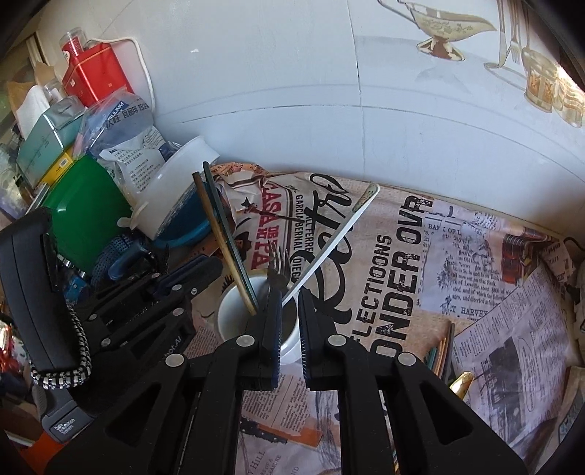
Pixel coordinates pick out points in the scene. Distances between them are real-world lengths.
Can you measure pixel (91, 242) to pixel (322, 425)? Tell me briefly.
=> approx 46.9 cm
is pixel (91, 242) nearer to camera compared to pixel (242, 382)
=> No.
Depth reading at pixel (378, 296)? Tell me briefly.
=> Roughly 27.1 cm.
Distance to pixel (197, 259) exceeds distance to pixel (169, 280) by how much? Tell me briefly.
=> Estimated 2.4 cm.
